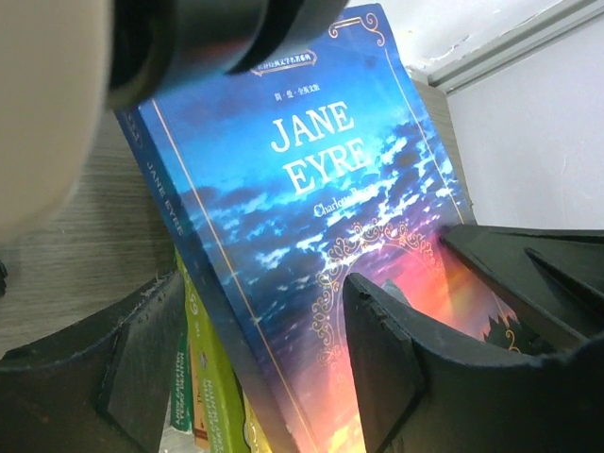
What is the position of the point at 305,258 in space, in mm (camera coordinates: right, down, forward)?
(1, 13, 163)

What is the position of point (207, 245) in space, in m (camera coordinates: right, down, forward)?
(-0.033, 0.007, 0.141)

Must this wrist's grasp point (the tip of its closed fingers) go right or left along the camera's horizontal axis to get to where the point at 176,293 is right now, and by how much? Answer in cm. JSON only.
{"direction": "left", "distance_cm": 2.6}

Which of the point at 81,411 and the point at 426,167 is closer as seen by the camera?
the point at 81,411

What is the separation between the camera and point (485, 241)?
202mm

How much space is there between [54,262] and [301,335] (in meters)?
0.144

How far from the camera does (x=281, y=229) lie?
0.159m

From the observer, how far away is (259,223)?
0.505 feet

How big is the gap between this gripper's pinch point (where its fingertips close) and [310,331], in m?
0.030

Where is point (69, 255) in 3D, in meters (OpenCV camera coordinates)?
(-0.128, 0.016, 0.213)

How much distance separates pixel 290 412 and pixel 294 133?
10.9 centimetres

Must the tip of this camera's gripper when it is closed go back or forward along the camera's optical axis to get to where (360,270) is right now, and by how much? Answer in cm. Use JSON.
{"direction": "forward", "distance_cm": 2.9}

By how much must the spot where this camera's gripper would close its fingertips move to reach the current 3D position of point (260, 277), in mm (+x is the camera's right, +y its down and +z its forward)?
(0, 0, 1)

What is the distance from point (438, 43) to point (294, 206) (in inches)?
17.33

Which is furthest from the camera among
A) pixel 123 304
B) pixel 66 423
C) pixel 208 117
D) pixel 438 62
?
pixel 438 62

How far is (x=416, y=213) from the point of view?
0.206 metres

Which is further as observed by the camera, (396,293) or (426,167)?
(426,167)

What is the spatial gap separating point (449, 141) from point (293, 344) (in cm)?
47.5

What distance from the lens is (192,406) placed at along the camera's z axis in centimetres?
21.6

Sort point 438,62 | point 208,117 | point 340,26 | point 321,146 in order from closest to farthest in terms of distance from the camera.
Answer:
point 208,117 → point 321,146 → point 340,26 → point 438,62

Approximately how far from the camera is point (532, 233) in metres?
0.199

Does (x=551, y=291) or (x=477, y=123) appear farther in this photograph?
(x=477, y=123)

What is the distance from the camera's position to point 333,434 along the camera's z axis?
0.153 m

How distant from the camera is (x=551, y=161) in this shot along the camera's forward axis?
19.86 inches

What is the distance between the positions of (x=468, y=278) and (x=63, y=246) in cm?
21.5

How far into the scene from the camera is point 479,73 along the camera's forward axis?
54.7 centimetres

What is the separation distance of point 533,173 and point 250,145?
1.537 ft
